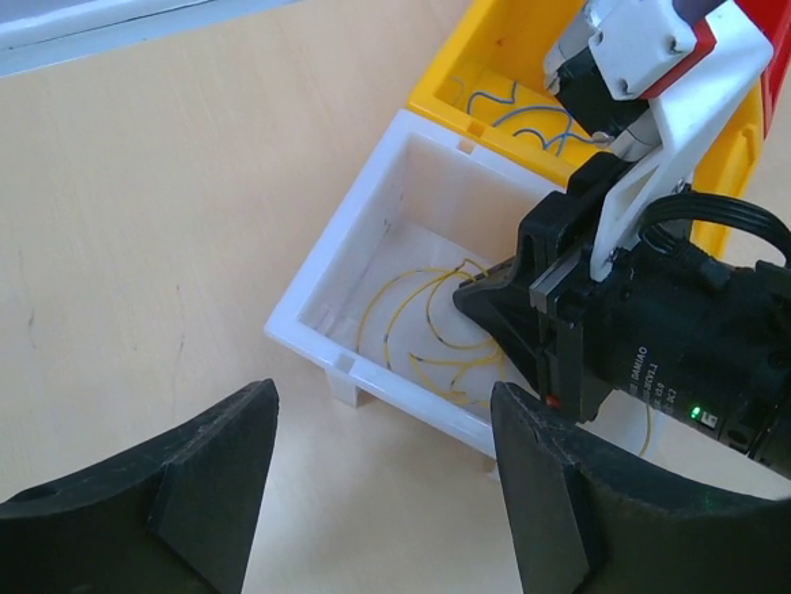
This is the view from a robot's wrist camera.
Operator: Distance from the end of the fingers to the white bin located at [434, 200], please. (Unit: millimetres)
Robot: 151 millimetres
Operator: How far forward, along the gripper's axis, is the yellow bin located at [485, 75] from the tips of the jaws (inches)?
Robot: 9.9 inches
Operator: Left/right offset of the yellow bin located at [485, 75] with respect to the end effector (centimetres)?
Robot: right: 5.8 centimetres
